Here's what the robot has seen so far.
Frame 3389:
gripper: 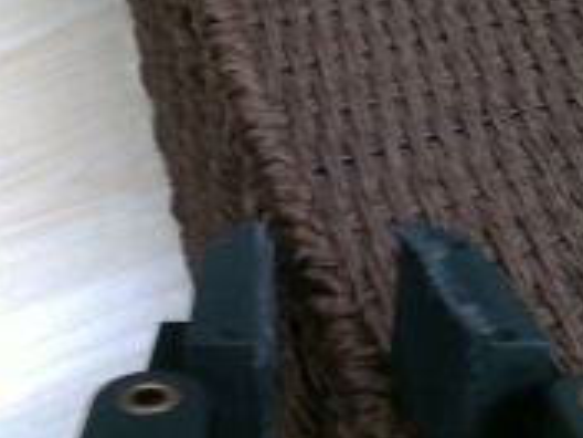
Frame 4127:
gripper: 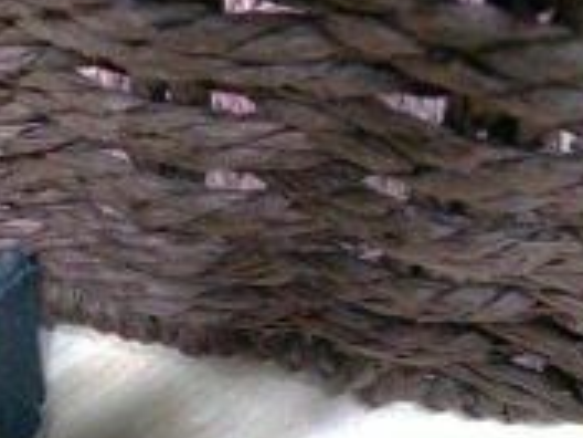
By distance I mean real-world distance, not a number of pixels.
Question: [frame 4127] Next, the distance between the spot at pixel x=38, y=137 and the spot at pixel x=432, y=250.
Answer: About 0.038m apart.

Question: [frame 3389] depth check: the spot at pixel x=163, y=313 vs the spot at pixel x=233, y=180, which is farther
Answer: I think the spot at pixel x=163, y=313.

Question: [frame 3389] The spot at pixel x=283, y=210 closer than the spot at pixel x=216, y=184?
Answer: yes

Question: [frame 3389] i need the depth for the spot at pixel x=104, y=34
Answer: I'd estimate 0.294m.

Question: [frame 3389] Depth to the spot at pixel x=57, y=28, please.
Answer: About 0.296m.

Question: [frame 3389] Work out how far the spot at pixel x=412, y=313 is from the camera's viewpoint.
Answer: It's roughly 0.093m from the lens.

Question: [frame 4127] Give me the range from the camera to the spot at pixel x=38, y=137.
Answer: Close to 0.066m.

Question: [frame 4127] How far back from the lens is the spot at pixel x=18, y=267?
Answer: That's 0.083m.

